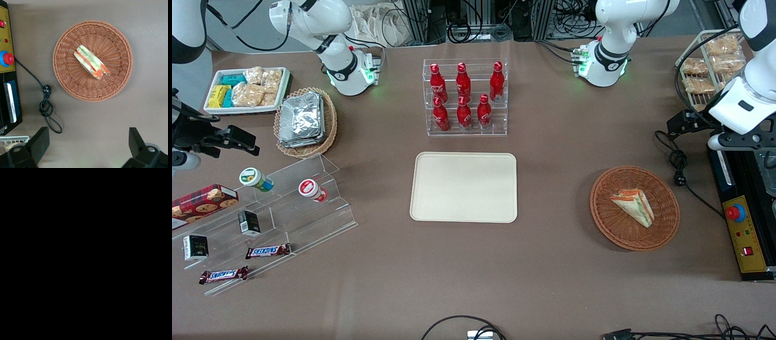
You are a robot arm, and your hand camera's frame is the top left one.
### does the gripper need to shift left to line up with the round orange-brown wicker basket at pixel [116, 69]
No

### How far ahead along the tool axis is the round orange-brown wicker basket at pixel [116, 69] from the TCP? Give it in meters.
0.388 meters

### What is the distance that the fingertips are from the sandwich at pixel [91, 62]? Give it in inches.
12.0 inches

